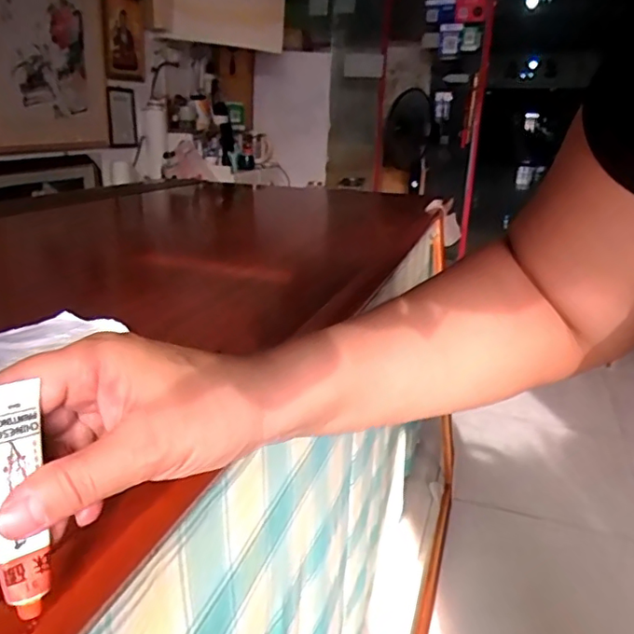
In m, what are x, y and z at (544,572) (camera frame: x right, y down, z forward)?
(0.599, 0.676, 1.501)

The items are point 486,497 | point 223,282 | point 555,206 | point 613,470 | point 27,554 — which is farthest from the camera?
point 613,470

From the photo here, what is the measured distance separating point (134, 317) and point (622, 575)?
4.909ft

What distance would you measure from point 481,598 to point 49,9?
2.722 m

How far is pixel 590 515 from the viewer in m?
1.691

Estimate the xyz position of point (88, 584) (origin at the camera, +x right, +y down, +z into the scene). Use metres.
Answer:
(-0.105, 0.123, 0.257)

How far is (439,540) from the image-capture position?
150.1cm

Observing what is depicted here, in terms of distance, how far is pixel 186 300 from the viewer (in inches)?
31.55

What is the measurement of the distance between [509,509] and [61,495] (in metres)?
1.621

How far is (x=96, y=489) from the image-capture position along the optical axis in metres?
0.214

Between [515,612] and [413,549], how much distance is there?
0.930ft

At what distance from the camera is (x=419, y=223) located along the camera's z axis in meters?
1.288

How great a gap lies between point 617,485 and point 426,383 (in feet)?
5.976

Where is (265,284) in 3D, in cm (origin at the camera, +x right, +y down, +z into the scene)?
(-8.3, -5.2, 89.5)

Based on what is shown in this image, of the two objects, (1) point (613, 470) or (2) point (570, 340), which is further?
(1) point (613, 470)

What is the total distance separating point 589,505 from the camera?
1714 mm

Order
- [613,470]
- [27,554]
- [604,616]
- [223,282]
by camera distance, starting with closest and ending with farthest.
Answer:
[27,554], [223,282], [604,616], [613,470]

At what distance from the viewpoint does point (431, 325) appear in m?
0.307

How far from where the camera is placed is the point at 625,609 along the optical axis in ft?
4.724

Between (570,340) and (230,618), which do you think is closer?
(570,340)

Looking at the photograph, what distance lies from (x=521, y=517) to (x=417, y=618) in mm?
519

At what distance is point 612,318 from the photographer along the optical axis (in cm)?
31.2

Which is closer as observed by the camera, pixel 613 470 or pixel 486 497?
pixel 486 497
